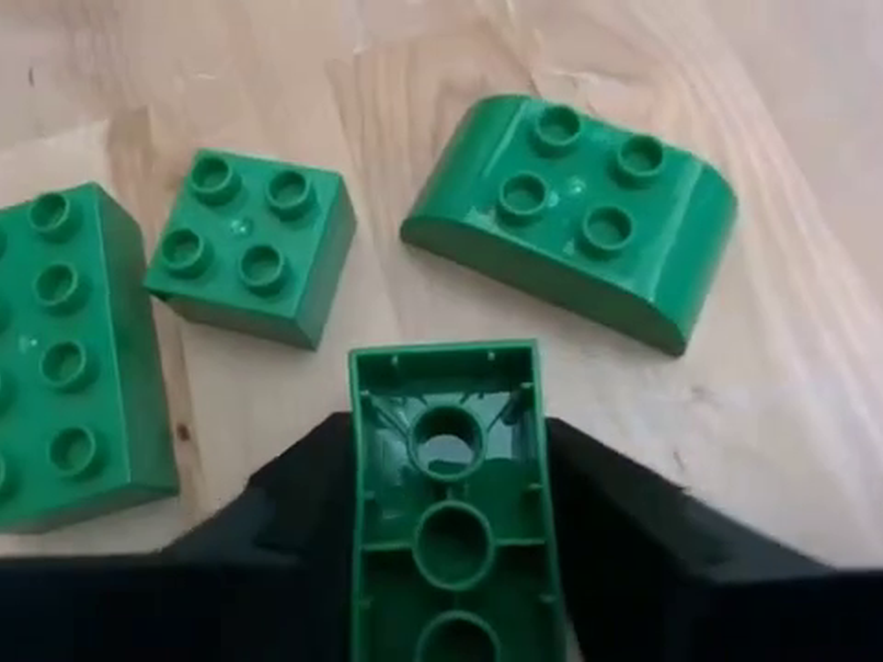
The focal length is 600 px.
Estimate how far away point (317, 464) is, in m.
0.08
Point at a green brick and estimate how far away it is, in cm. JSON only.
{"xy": [451, 495], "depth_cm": 9.3}
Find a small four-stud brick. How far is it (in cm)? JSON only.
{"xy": [252, 243], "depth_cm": 10.3}
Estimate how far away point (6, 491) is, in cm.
9.3
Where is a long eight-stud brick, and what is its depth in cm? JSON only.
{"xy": [50, 355], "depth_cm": 9.9}
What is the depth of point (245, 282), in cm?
10.0
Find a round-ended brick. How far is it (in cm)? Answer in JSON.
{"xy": [580, 219], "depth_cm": 10.0}
